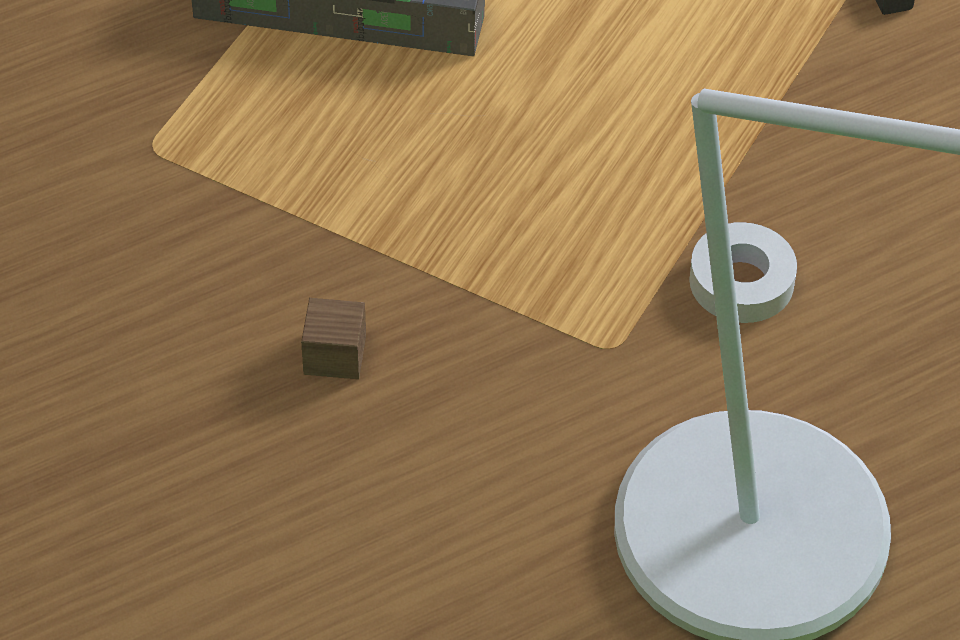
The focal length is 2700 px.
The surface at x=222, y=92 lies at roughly 6.0 ft from the camera.
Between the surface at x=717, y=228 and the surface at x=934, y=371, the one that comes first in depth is the surface at x=717, y=228.
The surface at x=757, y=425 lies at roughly 5.4 ft from the camera.
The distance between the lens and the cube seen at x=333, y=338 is 5.4 ft.
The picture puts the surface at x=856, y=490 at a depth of 5.3 ft.
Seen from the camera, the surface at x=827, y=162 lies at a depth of 5.9 ft.
